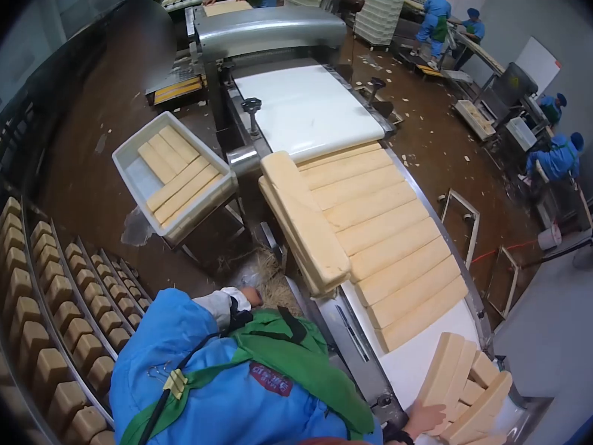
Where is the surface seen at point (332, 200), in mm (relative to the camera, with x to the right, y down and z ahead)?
(107, -64, 677)

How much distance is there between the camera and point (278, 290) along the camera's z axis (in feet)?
4.70

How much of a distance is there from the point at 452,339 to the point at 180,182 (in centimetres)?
123.1

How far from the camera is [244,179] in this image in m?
0.63

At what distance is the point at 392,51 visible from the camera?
2835 mm

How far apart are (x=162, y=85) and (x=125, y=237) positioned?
174.0cm

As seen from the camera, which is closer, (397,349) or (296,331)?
(296,331)

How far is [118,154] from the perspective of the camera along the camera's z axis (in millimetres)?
895

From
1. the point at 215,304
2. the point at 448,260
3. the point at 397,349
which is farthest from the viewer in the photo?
the point at 448,260

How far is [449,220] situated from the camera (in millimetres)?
1734

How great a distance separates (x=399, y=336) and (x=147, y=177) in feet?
4.08

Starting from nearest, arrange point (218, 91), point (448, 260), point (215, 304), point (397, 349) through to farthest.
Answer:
point (215, 304)
point (397, 349)
point (448, 260)
point (218, 91)

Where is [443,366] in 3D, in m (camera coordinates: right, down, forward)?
(0.452, 0.455, 0.504)

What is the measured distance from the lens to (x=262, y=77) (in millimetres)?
866

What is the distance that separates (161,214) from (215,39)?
0.76m

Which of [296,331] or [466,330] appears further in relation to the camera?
[466,330]

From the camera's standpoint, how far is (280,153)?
0.59m

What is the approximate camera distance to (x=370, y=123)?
0.77 metres

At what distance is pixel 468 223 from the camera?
1747 mm

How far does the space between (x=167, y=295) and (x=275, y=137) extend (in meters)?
0.57

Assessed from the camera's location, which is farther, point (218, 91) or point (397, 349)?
point (218, 91)

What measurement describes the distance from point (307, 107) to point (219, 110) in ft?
1.49

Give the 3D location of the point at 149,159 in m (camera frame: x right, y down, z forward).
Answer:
(-0.780, -0.330, 1.006)
